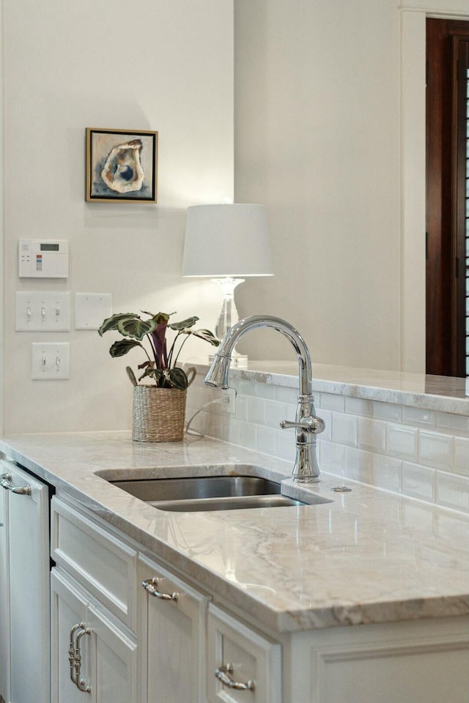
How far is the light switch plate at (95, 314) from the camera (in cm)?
290.0
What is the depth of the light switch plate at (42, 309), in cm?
285.2
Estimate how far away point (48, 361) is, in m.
2.87
